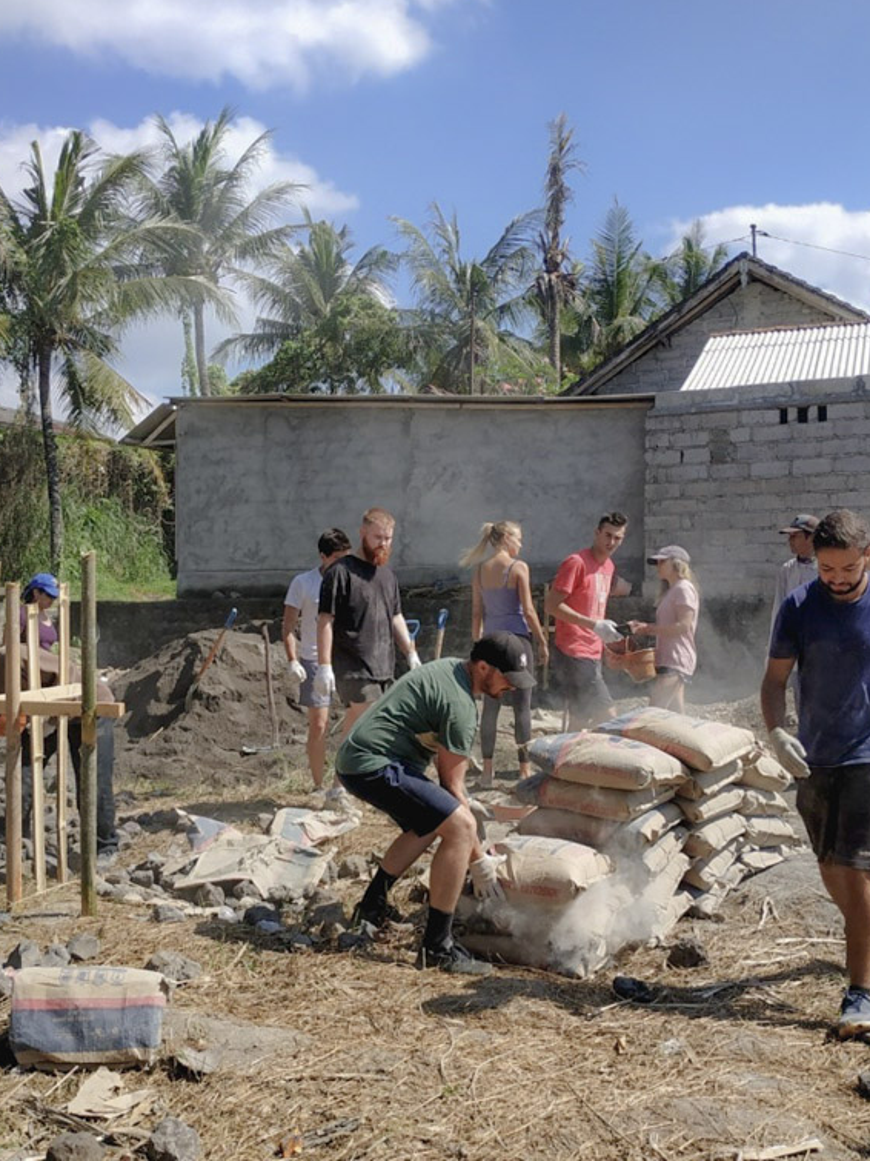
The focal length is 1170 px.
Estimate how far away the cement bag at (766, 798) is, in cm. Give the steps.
Edge pixels: (742, 807), (790, 807)
True span ~ 24.3 cm
Span in pixels = 790 - 742 = 48 px
Distance = focal length * true span / span in pixels = 1170 * 24.3 / 48 = 592.3 cm
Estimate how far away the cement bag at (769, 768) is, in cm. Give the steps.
Edge pixels: (744, 766), (794, 780)
True span ~ 25.6 cm
Span in pixels = sqrt((794 - 744)**2 + (780 - 766)**2) = 52 px
Distance = focal length * true span / span in pixels = 1170 * 25.6 / 52 = 576.0 cm
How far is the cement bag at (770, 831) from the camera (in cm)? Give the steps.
Edge pixels: (747, 835), (798, 836)
True span ~ 25.8 cm
Span in pixels = sqrt((798 - 747)**2 + (836 - 835)**2) = 51 px
Distance = focal length * true span / span in pixels = 1170 * 25.8 / 51 = 591.9 cm
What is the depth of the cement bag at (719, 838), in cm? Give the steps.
Edge pixels: (685, 851), (746, 820)
True span ~ 31.6 cm
Span in pixels = sqrt((746 - 685)**2 + (851 - 820)**2) = 68 px
Distance = focal length * true span / span in pixels = 1170 * 31.6 / 68 = 543.7 cm
